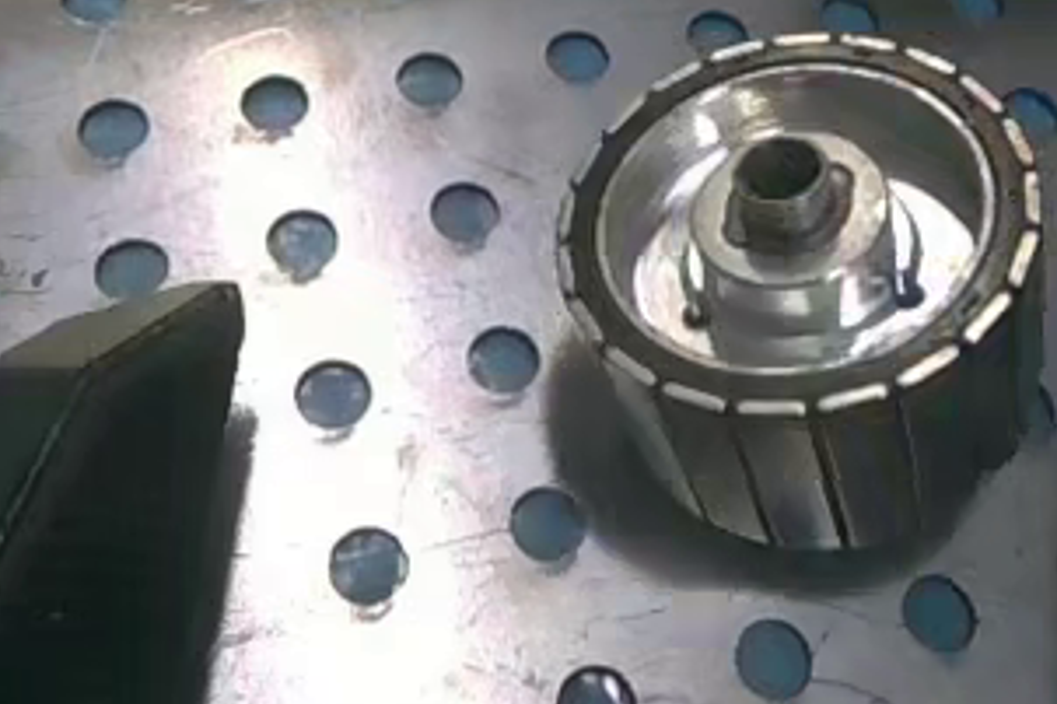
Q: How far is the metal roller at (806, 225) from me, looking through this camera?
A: It's about 95 mm away.
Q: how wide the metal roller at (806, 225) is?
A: roughly 33 mm
